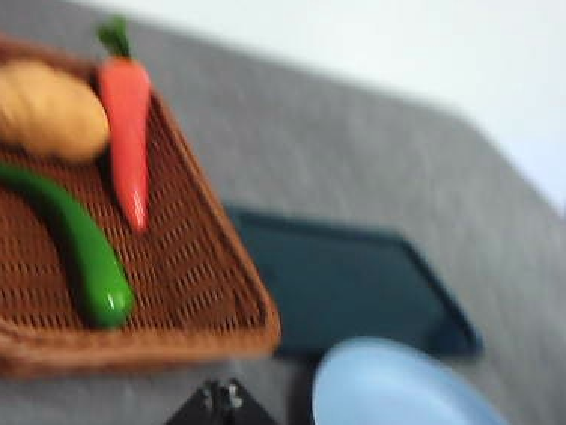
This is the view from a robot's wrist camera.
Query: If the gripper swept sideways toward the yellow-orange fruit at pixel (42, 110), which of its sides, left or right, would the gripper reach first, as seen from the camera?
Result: right
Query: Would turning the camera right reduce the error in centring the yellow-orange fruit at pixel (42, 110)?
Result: no
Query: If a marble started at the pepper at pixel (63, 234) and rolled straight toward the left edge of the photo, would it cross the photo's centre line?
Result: no
